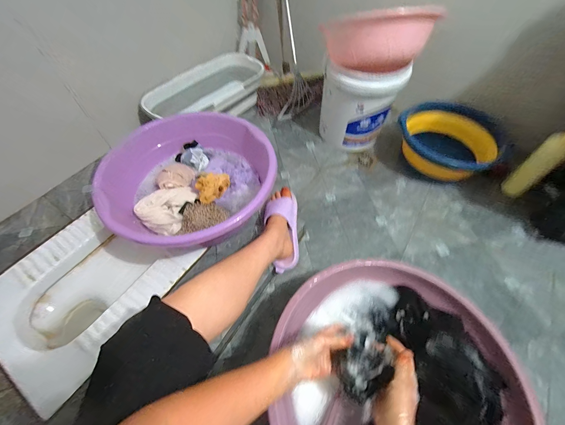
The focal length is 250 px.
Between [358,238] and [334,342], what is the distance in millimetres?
455

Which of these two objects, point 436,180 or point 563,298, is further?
point 436,180

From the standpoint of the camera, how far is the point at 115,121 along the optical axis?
3.574 ft

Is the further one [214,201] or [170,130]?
[170,130]

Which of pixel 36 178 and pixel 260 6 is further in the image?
pixel 260 6

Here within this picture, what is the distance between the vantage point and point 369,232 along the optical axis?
84.4 centimetres

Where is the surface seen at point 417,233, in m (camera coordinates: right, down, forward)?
(0.460, 0.072, 0.840)

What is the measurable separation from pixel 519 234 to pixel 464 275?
301 mm

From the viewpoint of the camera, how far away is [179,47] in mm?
1174

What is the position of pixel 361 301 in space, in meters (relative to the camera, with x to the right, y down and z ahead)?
(0.194, 0.218, 0.606)

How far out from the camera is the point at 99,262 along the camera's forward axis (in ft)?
2.624

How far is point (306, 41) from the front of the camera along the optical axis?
1.092 m

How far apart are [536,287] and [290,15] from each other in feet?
4.401

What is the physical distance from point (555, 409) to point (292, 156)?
1021 millimetres

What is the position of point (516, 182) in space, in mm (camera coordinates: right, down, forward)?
(851, -108, 897)

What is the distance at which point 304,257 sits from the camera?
2.565 feet

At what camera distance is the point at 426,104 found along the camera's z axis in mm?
1010

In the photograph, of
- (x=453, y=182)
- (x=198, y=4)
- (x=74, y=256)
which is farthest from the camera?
(x=198, y=4)

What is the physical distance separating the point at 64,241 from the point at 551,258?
1571 millimetres

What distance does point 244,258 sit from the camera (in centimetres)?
55.3

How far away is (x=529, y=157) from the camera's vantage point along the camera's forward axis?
2.826 ft

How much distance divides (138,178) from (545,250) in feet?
4.450

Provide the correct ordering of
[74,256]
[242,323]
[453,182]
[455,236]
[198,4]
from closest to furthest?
[242,323] < [74,256] < [455,236] < [453,182] < [198,4]
